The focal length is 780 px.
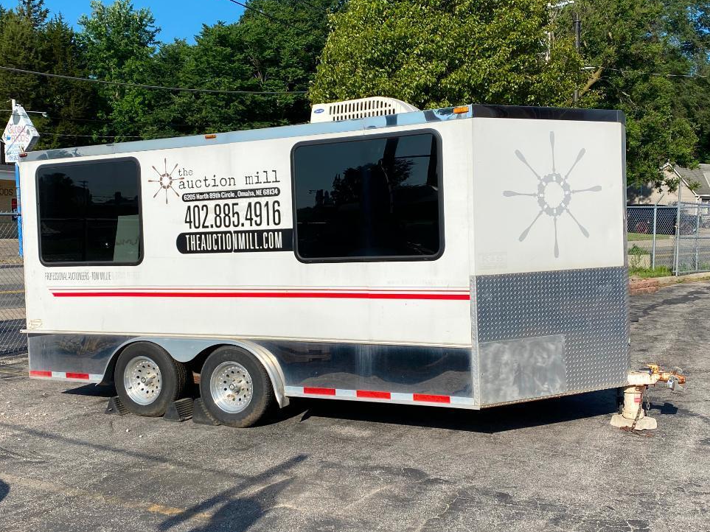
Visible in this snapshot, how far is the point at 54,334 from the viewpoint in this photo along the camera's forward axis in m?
8.62

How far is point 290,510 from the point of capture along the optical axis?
17.8ft

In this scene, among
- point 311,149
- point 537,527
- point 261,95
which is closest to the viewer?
point 537,527

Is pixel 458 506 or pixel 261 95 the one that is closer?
pixel 458 506

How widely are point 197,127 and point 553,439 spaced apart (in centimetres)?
4716

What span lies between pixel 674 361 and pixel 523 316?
486 cm

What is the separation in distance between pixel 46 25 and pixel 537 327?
67.8 m

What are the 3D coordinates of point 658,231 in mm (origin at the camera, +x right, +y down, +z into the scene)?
(16828, -1903, 43537)

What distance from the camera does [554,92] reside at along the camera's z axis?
22.1 m

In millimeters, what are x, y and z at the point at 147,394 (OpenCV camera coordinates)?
(-2205, 1364, 8252)

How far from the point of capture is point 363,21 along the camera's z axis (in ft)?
66.9

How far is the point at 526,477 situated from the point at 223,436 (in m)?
2.95

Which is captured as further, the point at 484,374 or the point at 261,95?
the point at 261,95

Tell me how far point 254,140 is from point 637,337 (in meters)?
7.83

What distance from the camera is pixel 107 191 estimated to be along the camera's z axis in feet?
27.5

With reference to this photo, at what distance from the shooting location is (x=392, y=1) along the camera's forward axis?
2017 centimetres

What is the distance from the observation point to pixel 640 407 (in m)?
7.24

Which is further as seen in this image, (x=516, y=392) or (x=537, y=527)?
(x=516, y=392)

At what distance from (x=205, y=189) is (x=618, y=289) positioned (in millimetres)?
4106

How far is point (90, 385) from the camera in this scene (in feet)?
33.1

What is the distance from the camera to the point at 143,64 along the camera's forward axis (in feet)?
193

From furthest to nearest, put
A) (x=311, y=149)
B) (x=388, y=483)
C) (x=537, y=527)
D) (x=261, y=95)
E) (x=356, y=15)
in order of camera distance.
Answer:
(x=261, y=95), (x=356, y=15), (x=311, y=149), (x=388, y=483), (x=537, y=527)

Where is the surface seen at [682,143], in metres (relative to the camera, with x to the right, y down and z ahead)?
(19.10, -7.16, 45.79)
